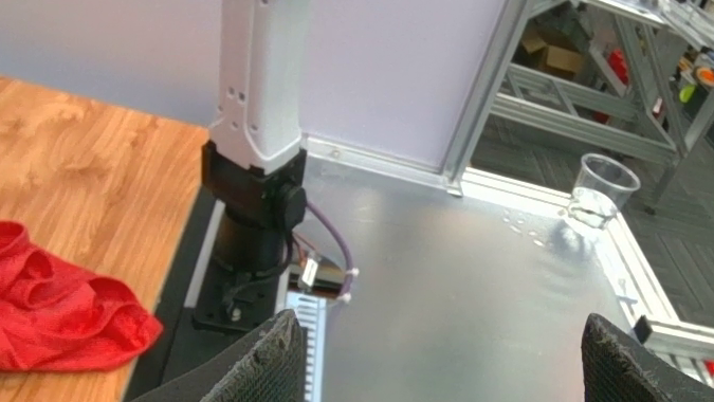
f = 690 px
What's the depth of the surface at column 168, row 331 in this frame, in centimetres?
61.4 cm

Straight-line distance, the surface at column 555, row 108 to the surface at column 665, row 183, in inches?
25.3 in

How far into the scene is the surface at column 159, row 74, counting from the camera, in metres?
0.916 m

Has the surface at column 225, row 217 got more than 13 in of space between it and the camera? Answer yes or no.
Yes

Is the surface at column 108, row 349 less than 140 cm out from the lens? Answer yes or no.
Yes

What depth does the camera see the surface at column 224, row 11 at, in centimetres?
51.3 cm

